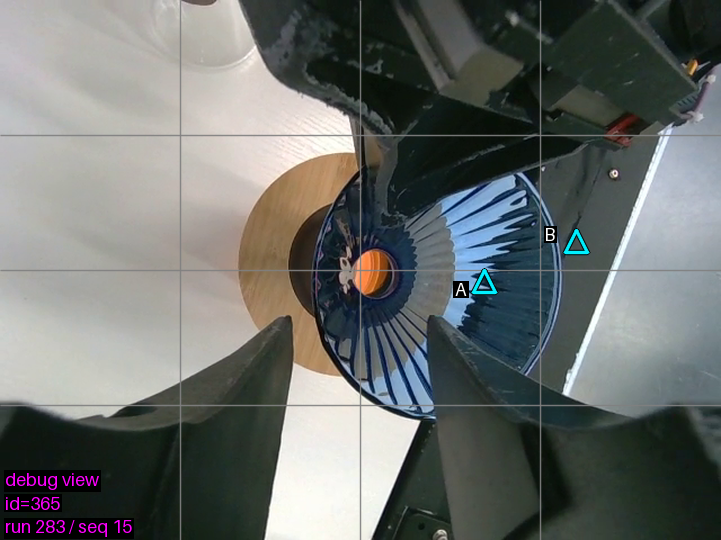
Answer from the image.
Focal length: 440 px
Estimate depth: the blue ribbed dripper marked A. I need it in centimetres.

17.8

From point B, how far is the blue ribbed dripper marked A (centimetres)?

31.5

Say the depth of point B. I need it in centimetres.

44.4

